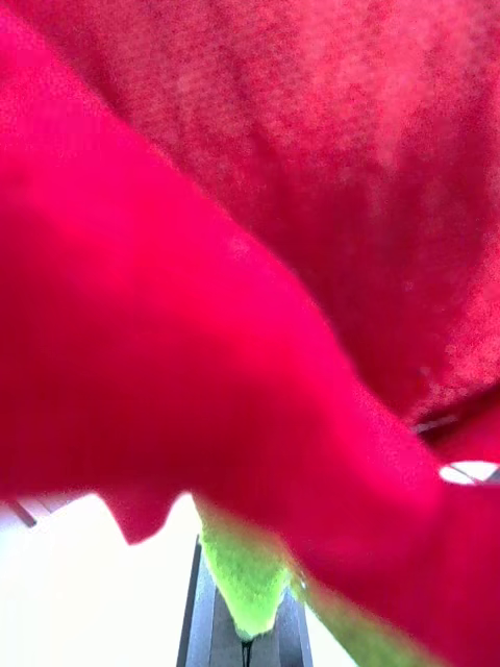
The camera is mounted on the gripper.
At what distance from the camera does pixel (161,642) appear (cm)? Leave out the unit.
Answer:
37.0
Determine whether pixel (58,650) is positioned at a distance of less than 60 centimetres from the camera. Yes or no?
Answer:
Yes.
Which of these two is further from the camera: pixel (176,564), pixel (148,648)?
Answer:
pixel (176,564)
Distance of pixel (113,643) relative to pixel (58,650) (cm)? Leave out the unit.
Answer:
4.5
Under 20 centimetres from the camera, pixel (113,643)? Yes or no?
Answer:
No.
